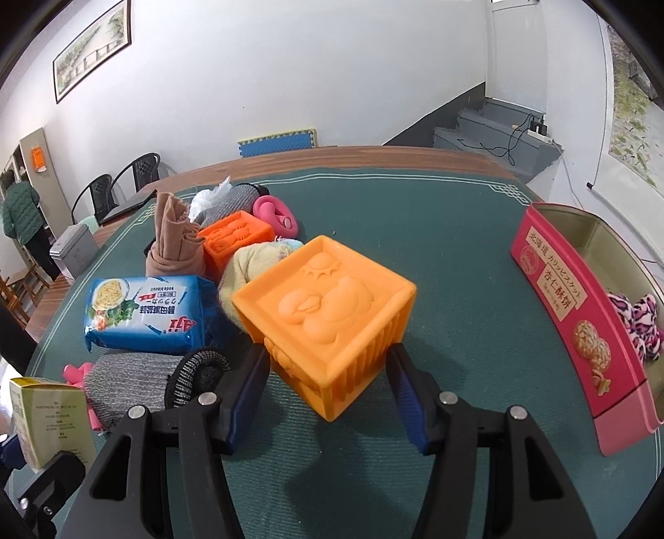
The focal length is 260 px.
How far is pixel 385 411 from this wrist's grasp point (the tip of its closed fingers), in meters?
0.051

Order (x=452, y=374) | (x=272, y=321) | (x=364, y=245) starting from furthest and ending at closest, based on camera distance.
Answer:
(x=364, y=245) → (x=452, y=374) → (x=272, y=321)

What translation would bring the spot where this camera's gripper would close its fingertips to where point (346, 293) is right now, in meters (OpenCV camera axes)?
(0.006, -0.032, -0.036)

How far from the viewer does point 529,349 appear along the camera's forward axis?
0.469ft

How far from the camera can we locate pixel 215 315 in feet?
0.524

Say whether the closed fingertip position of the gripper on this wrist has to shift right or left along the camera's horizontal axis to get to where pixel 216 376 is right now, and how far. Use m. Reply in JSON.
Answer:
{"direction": "left", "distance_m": 0.057}

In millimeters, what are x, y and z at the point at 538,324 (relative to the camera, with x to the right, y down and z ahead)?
(178, 35, 156)

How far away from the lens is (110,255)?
305 millimetres

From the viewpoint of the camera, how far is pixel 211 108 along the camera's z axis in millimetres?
1435

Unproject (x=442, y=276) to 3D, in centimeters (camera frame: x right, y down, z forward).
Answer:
(10.2, -0.6, 20.8)

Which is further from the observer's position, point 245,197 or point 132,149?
point 132,149

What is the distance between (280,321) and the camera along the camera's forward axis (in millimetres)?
89

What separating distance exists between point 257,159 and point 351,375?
1.901 feet

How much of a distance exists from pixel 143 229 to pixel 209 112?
1.724 m

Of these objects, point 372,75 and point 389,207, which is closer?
point 389,207

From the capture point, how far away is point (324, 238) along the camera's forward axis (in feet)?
0.377

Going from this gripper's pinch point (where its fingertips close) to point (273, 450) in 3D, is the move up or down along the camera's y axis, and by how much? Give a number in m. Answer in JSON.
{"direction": "down", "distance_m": 0.058}

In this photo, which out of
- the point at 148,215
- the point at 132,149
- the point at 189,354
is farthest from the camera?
the point at 132,149

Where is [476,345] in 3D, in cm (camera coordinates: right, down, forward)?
(10.7, 4.5, 15.5)

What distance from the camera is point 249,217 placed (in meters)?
0.204

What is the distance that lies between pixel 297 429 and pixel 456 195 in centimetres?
35.6

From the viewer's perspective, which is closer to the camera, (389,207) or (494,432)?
(494,432)

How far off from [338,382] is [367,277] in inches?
1.66

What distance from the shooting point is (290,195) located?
0.348 m

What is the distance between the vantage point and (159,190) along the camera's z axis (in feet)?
1.661

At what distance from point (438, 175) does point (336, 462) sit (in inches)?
17.05

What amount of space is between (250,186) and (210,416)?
261mm
